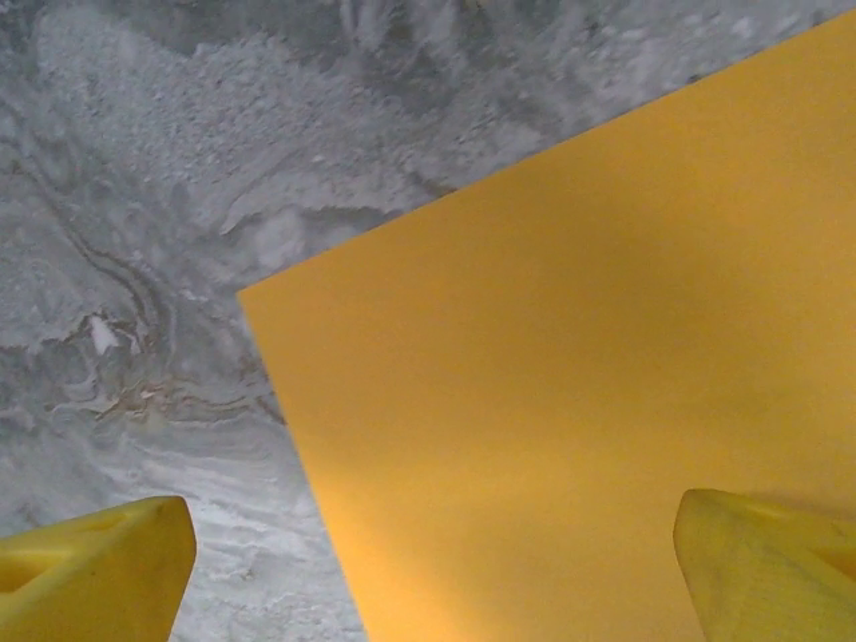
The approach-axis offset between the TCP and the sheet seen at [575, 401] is 3.5 centimetres.
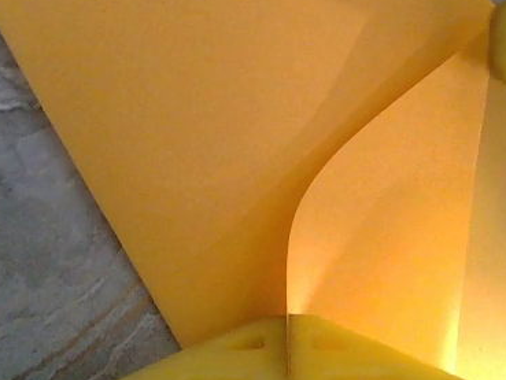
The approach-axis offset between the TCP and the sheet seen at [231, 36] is 2.0 centimetres.
